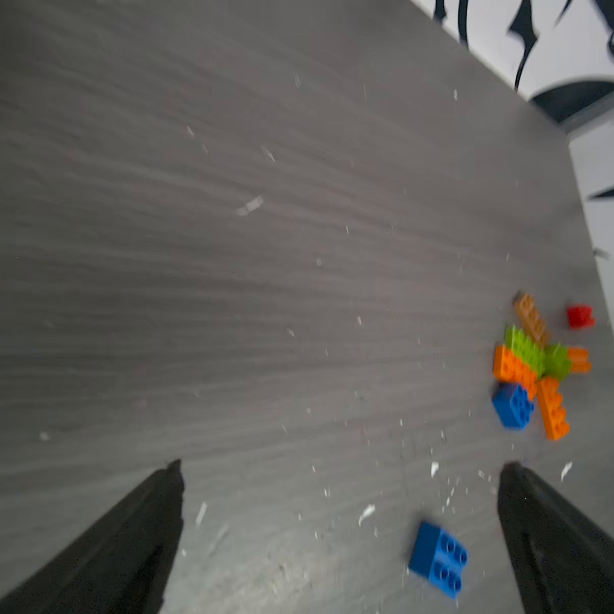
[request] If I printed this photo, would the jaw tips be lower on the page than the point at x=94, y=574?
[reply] No.
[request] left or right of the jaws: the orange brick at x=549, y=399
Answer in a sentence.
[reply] It's right for the orange brick at x=549, y=399.
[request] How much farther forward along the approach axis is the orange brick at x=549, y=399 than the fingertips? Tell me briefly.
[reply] 0.255 meters from the fingertips.
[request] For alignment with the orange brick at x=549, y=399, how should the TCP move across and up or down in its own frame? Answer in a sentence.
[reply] The gripper should go 0.264 meters right and 0.203 meters down.
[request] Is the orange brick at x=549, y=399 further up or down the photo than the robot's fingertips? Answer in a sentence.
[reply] In the photo, the orange brick at x=549, y=399 appears further up.
